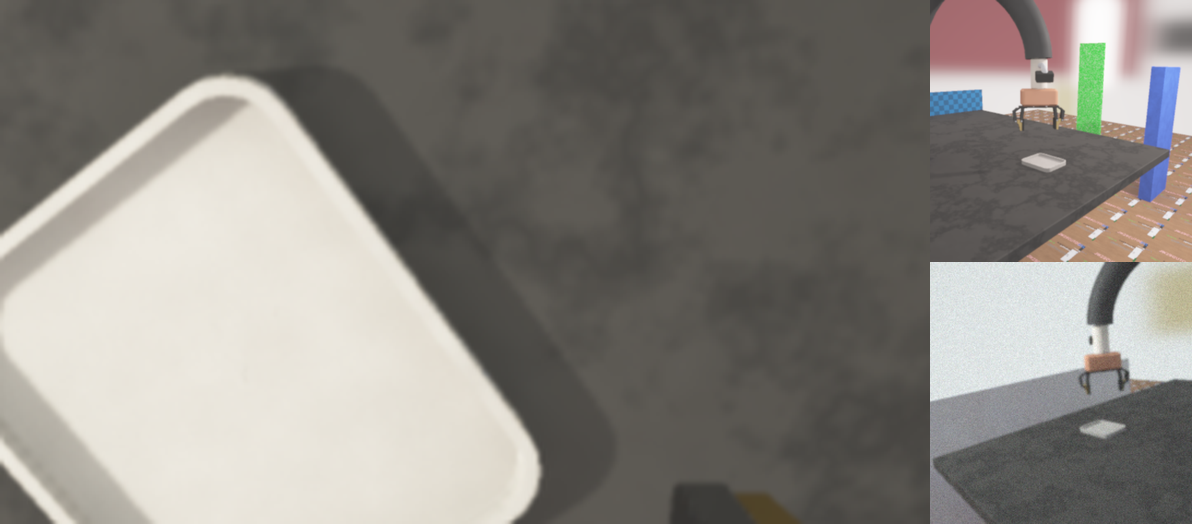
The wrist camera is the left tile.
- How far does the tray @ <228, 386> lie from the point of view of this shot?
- about 24.4 centimetres
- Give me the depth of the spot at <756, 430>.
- about 26.3 centimetres
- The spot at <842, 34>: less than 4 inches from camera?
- no
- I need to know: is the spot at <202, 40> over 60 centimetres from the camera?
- no
